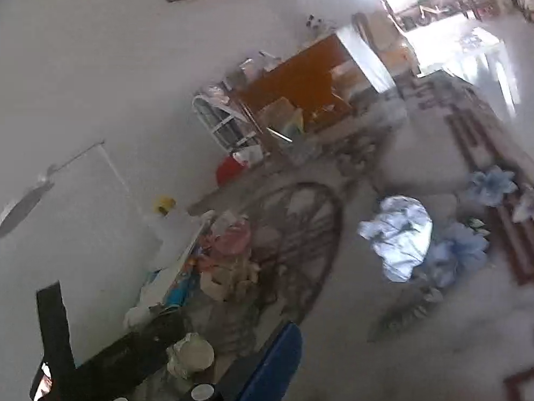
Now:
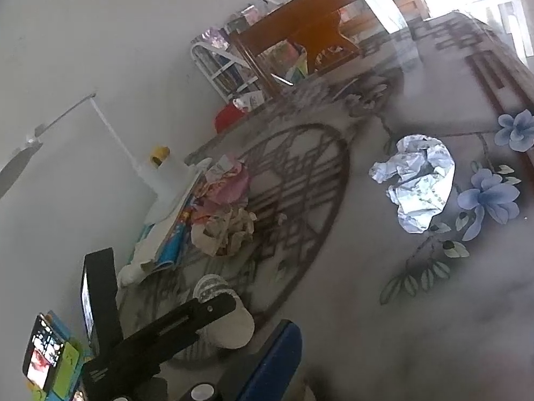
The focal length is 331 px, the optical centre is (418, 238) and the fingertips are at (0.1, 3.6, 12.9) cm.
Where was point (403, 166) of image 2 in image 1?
[386, 225]
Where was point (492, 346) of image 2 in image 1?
[462, 373]
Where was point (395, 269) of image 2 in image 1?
[381, 312]
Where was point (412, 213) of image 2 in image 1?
[395, 265]
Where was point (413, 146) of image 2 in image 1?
[395, 206]
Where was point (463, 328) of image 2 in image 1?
[439, 359]
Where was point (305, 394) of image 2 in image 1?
out of view
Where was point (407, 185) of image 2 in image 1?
[390, 241]
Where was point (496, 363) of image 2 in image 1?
[465, 386]
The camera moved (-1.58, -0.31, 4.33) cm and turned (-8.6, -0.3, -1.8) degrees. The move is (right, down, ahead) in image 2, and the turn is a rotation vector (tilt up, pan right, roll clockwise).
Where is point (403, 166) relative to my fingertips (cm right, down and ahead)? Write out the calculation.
Same point in image 1: (386, 225)
Lens distortion: small
With the camera's turn undone = (386, 225) rotated by (8.6, 0.3, 1.8) degrees = (388, 174)
Parallax in x = 388 - 403 = -15 px
Pixels from centre = 388 - 418 = -30 px
Depth = (focal length · move right - pixels from centre · move ahead) / parallax = (331 · (-1.58) - (-30) · 4.33) / (-15) = (-522.98 - (-129.9)) / (-15) = -393.08 / (-15) = 26.2 cm
Right of the camera = (x - centre x) · depth / focal length = (403 - 418) · 26.2 / 331 = -1.2 cm
Down from the camera = (y - centre y) · depth / focal length = (166 - 238) · 26.2 / 331 = -5.7 cm
Offset = (right, down, depth) - fingertips = (-1.2, -5.7, 26.2) - (0.1, 3.6, 12.9) = (-1.3, -9.3, 13.3) cm
If I closed now, would that point be between the fingertips? no
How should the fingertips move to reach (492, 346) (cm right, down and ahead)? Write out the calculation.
Same point in image 1: (462, 373)
Lens distortion: small
With the camera's turn undone = (462, 373) rotated by (8.6, 0.3, 1.8) degrees = (458, 319)
Parallax in x = 458 - 492 = -34 px
Pixels from centre = 458 - 418 = 40 px
Depth = (focal length · move right - pixels from centre · move ahead) / parallax = (331 · (-1.58) - 40 · 4.33) / (-34) = (-522.98 - 173.2) / (-34) = -696.18 / (-34) = 20.5 cm
Right of the camera ≈ 4.9 cm
Down from the camera ≈ 7.1 cm
Offset = (right, down, depth) - fingertips = (4.9, 7.1, 20.5) - (0.1, 3.6, 12.9) = (4.8, 3.5, 7.6) cm
If I closed now, would that point be between the fingertips? no
